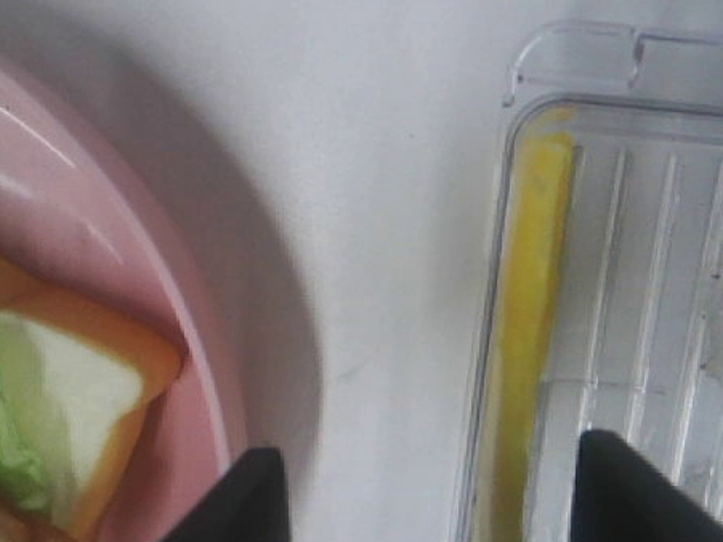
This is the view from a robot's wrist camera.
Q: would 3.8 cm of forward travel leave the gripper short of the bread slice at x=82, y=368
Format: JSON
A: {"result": true}
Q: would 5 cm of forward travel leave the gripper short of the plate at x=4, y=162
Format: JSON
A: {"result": true}
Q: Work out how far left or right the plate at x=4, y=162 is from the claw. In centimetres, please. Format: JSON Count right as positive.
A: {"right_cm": -9}
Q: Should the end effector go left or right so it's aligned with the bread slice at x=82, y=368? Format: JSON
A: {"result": "left"}
